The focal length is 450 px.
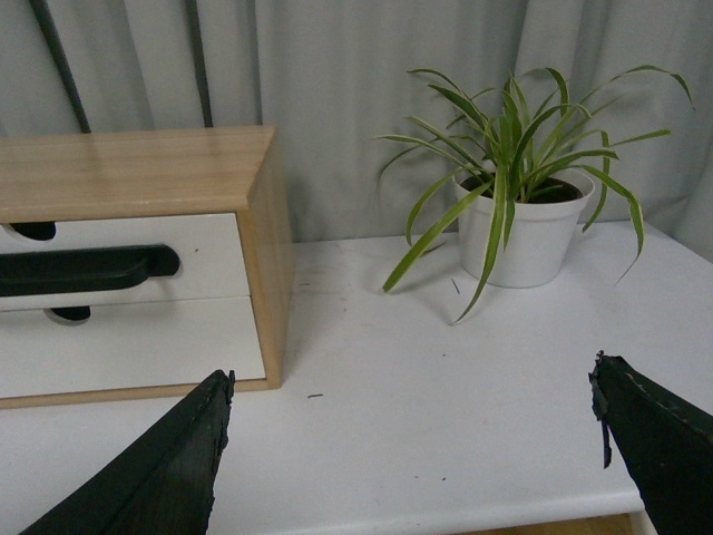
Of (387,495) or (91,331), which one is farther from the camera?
(91,331)

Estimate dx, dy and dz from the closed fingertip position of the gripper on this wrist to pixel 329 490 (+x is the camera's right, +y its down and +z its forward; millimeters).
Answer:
(-31, 154, 256)

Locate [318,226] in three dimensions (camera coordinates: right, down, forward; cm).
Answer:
(-6.2, -7.3, 70.5)

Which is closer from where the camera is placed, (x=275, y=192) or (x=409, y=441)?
(x=409, y=441)

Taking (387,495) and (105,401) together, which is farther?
(105,401)

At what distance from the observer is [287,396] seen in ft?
1.46

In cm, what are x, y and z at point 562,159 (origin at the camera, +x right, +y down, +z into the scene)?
(25.0, -13.8, 53.9)

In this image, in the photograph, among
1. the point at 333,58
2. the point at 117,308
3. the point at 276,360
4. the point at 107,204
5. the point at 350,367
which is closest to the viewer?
the point at 107,204

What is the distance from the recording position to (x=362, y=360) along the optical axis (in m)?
0.49

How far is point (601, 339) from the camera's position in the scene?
20.07 inches

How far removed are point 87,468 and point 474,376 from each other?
14.60 inches

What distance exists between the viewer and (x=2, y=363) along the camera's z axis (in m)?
0.41

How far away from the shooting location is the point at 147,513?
0.07m

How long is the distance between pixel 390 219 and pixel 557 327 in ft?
0.99

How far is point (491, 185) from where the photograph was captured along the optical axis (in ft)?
1.86

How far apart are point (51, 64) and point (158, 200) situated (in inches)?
14.28

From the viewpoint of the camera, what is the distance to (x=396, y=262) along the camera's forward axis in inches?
26.57

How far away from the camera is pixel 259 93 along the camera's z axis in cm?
57.6

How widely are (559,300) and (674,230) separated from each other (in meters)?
0.33

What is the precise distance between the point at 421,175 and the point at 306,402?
392mm

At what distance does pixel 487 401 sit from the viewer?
43.4 centimetres

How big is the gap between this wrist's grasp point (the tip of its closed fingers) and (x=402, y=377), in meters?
0.38

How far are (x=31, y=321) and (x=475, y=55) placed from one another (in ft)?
1.94

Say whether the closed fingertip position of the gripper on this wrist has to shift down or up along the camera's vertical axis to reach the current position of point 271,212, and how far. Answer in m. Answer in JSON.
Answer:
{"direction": "up", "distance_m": 0.085}

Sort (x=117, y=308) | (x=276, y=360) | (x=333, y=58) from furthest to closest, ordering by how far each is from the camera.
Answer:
(x=333, y=58) → (x=276, y=360) → (x=117, y=308)

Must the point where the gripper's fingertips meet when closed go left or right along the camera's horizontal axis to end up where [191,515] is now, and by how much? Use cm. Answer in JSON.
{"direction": "left", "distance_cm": 3.9}

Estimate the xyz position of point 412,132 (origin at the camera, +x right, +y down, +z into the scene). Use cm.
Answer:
(7.9, -20.2, 63.5)
